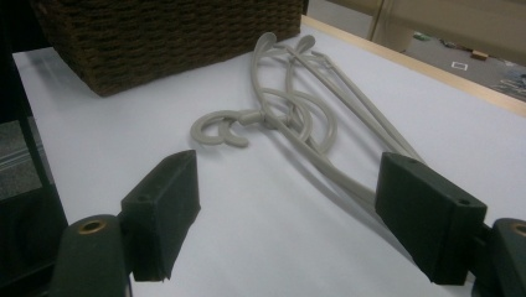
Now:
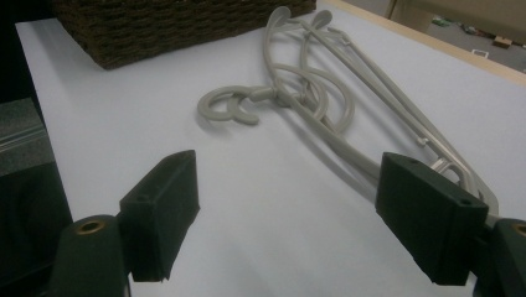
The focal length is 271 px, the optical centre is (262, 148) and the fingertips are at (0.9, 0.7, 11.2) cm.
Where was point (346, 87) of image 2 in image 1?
[329, 109]
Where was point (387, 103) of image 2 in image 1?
[367, 123]
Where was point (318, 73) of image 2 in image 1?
[303, 96]
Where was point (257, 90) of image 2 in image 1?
[246, 114]
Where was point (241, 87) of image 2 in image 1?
[231, 111]
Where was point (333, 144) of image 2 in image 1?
[317, 164]
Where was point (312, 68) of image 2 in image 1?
[297, 91]
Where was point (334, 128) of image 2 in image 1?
[318, 149]
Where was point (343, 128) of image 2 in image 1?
[326, 148]
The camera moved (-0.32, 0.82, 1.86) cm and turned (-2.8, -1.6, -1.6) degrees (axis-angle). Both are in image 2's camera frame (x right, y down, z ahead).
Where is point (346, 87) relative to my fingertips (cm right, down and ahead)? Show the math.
In image 1: (329, 109)
Lens distortion: small
Corrected for the turn = (329, 109) rotated by (2.8, 1.6, 1.6) degrees = (339, 97)
Shift in y = 97 − 87 = 10 px
Pixels from centre = 97 − 148 = -51 px
Depth = (focal length × move down − pixels from centre × move ahead) / shift = (271 × 0.82 − (-51) × 1.86) / 10 = (222.22 − (-94.86)) / 10 = 317.08 / 10 = 31.7 cm
Right of the camera = (x − centre x) × depth / focal length = (346 − 262) × 31.7 / 271 = 9.8 cm
Down from the camera = (y − centre y) × depth / focal length = (87 − 148) × 31.7 / 271 = -7.1 cm
Offset = (right, down, depth) − fingertips = (9.8, -7.1, 31.7) − (0.9, 0.7, 11.2) = (8.9, -7.8, 20.5) cm
Between the fingers? no
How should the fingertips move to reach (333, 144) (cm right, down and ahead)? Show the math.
In image 1: (317, 164)
Lens distortion: small
Corrected for the turn = (317, 164) rotated by (2.8, 1.6, 1.6) degrees = (325, 152)
Shift in x = 325 − 333 = -8 px, too small to triangulate
Depth ≈ 25.2 cm
Right of the camera = (x − centre x) × depth / focal length = (333 − 262) × 25.2 / 271 = 6.6 cm
Down from the camera = (y − centre y) × depth / focal length = (144 − 148) × 25.2 / 271 = -0.4 cm
Offset = (right, down, depth) − fingertips = (6.6, -0.4, 25.2) − (0.9, 0.7, 11.2) = (5.7, -1.1, 14.0) cm
Between the fingers? no
